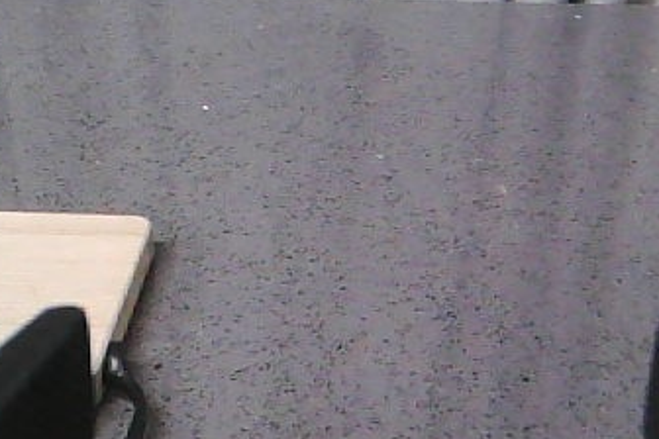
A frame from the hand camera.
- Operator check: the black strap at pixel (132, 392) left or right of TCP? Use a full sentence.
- To reach the black strap at pixel (132, 392), the hand has to go left.
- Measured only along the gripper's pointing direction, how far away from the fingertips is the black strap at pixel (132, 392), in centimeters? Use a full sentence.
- Counting only the direction the gripper points, the black strap at pixel (132, 392) is ahead of the jaw tips by 20.4 centimeters.
